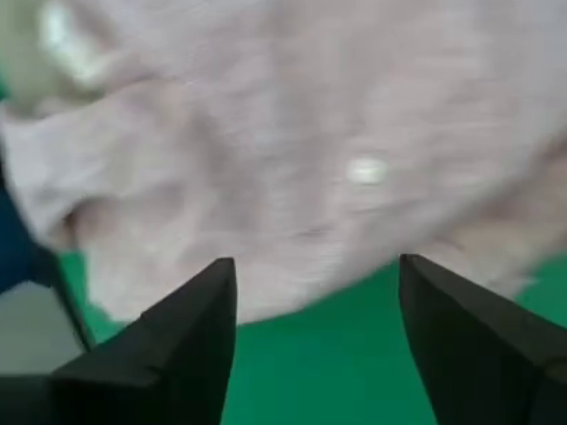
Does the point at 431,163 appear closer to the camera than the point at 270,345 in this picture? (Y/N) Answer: Y.
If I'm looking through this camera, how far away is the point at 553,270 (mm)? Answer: 309 millimetres.
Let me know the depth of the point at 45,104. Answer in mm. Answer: 312 millimetres.
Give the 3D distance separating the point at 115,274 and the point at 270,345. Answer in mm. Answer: 136 millimetres.
